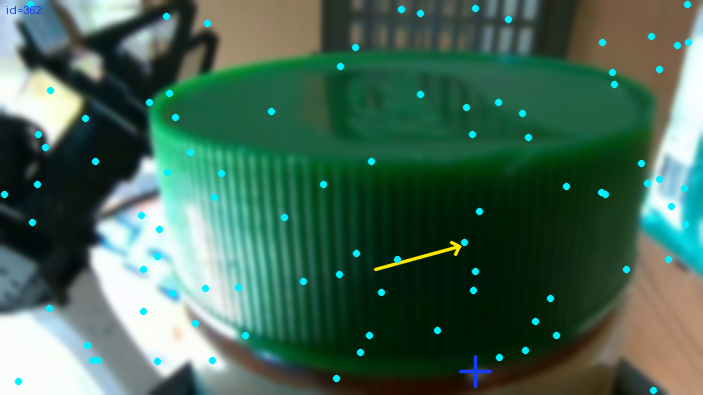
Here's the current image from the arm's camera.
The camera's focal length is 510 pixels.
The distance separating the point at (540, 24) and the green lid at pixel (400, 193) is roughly 55.0 centimeters.
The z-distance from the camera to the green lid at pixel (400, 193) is 4.8 centimeters.
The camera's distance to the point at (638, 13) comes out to 40.4 centimeters.
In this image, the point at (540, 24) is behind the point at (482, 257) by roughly 47.6 centimeters.
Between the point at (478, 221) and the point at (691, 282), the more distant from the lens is the point at (691, 282).
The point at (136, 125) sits 39.2 centimeters from the camera.
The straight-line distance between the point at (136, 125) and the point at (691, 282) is 41.7 centimeters.
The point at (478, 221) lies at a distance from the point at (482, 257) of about 0.4 centimeters.
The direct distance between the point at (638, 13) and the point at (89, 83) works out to 43.6 centimeters.
